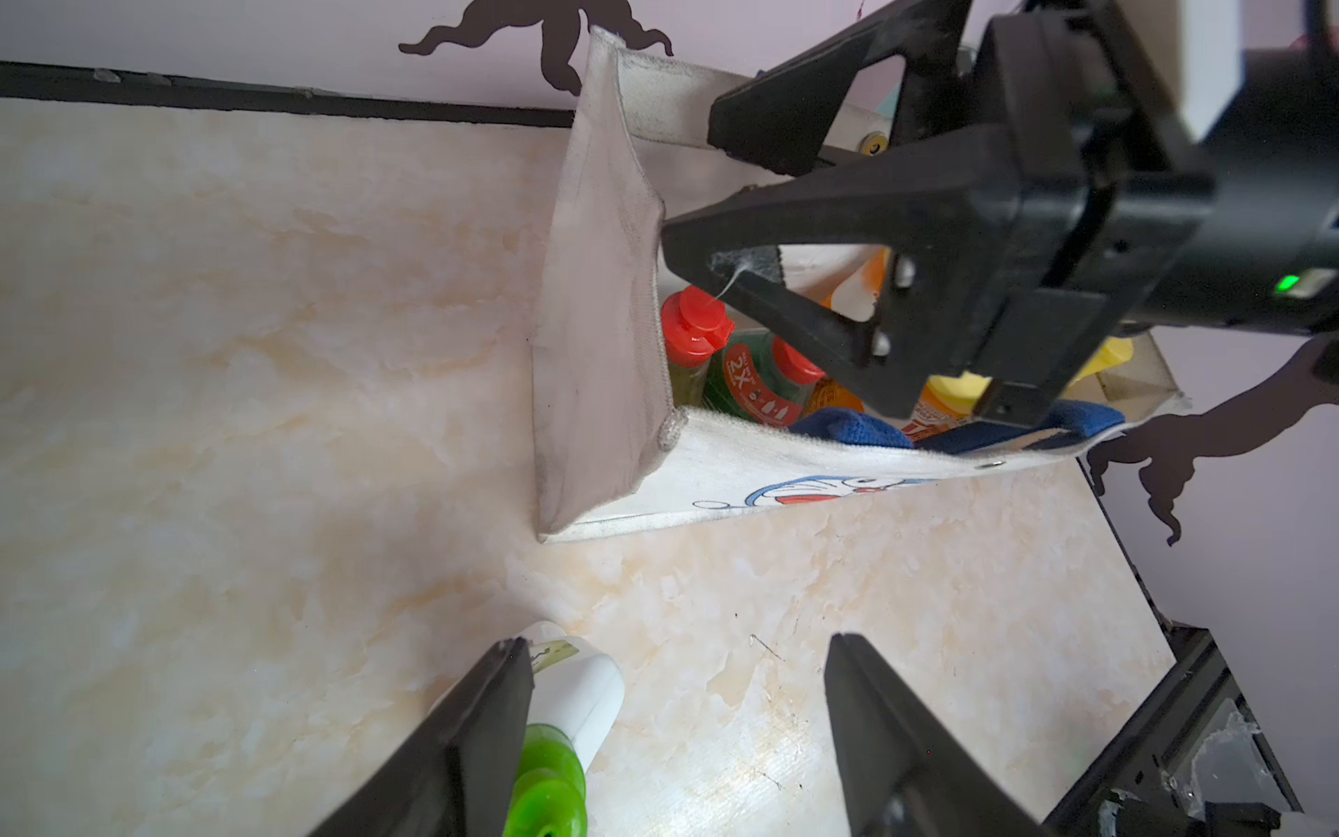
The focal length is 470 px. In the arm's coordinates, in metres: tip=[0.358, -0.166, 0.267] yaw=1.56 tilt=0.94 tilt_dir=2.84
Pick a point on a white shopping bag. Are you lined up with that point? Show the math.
White shopping bag: at (639, 463)
Spot straight below the gripper: (570, 642)
Gap right in the image ≈ 0.006 m
Gap up in the image ≈ 0.054 m
Image right, in the arm's axes = (cos(yaw), sin(yaw)) = (cos(1.56), sin(1.56)) = (0.011, 1.000)
Image up, in the arm's axes = (-sin(yaw), cos(yaw)) = (-1.000, 0.011)
Move = gap right · image right + gap up · image up = 0.006 · (0.011, 1.000) + 0.054 · (-1.000, 0.011) = (-0.054, 0.007) m
New position = tip + move = (0.358, -0.166) + (-0.054, 0.007) = (0.304, -0.159) m
Distance to move = √((-0.054)² + 0.007²) = 0.054 m
Lined up (within 0.02 m)? 0.054 ≥ 0.02, so no
